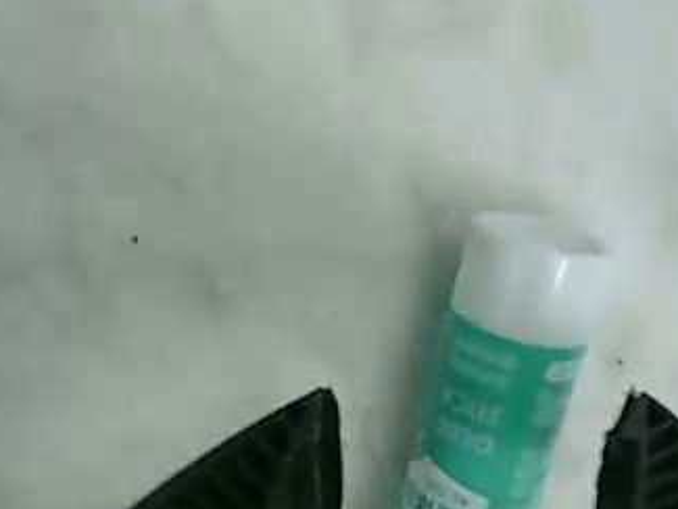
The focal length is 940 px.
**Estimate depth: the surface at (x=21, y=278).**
The depth is 15.3 cm.

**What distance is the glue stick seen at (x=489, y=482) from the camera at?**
Around 13.2 cm.

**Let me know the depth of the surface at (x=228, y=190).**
Somewhere near 14.4 cm.

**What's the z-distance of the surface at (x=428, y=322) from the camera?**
Its depth is about 14.5 cm.

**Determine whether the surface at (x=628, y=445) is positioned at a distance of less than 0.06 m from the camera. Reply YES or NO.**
NO

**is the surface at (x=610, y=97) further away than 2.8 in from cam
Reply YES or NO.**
YES

